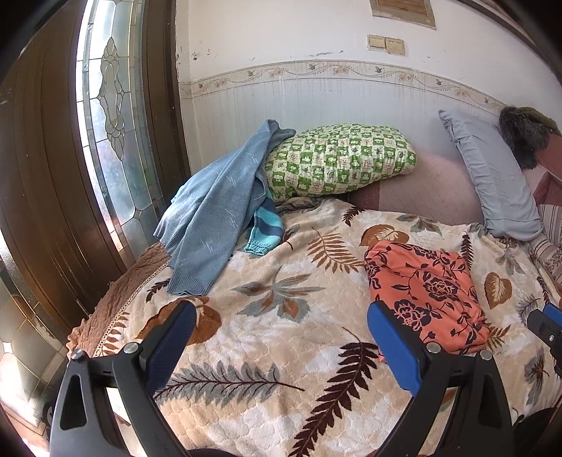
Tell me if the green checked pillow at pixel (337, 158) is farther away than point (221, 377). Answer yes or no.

Yes

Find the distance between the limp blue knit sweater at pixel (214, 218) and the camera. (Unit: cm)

54 cm

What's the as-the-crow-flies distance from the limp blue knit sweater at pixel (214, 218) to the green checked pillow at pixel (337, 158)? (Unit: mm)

394 mm

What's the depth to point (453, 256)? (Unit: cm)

36 cm

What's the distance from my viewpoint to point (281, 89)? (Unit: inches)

33 in

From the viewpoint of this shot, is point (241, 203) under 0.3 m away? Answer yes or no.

No

